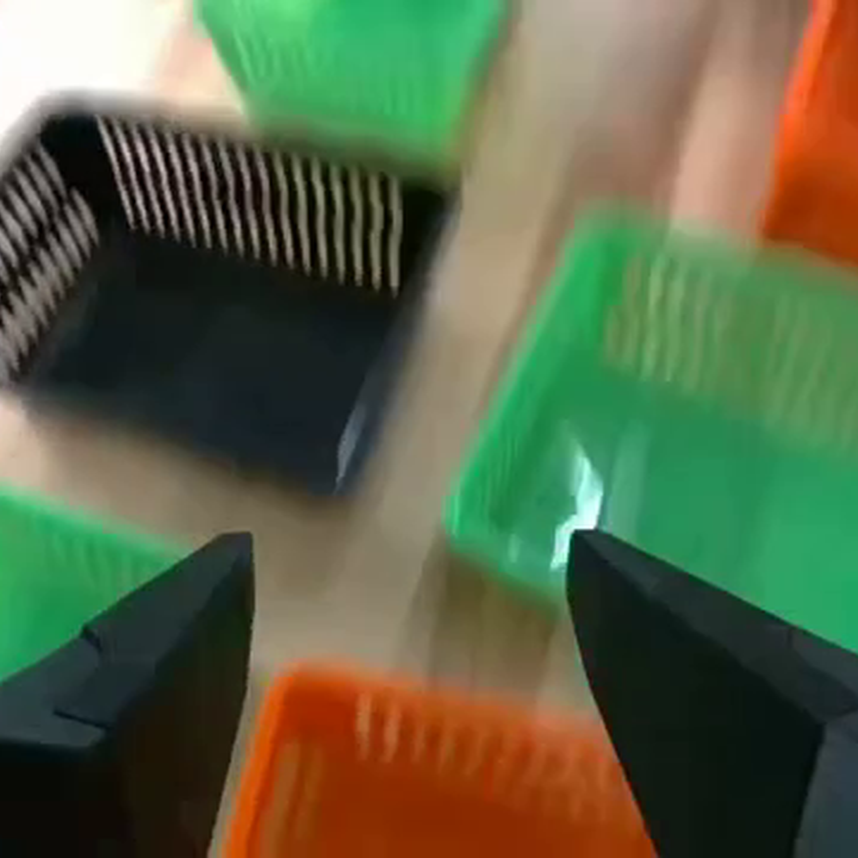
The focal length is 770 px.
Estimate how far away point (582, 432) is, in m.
0.262
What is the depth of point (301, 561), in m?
0.249
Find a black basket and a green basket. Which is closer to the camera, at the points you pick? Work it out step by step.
Black basket: pixel (172, 284), depth ≈ 30.0 cm
Green basket: pixel (830, 439), depth ≈ 25.3 cm
Comparison: 25.3 < 30.0
Closer to the camera: green basket
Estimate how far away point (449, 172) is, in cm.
25.6
